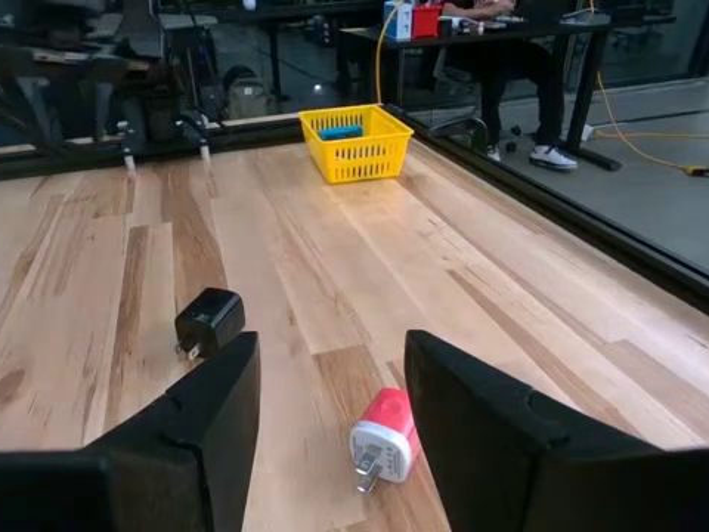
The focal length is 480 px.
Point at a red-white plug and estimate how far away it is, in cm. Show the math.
Pixel: (383, 438)
Edge pixels: (372, 401), (392, 481)
Size in the image = √((392 − 372)² + (481 − 401)²) = 82 px
True size ≈ 3.8 cm
Distance from the camera = focal length × true size ÷ size in the image = 480 × 3.8 ÷ 82 = 22.2 cm
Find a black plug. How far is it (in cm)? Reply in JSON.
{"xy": [209, 322], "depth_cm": 30.8}
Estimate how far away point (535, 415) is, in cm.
6.6
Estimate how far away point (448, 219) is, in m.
0.494
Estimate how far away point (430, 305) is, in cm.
36.4
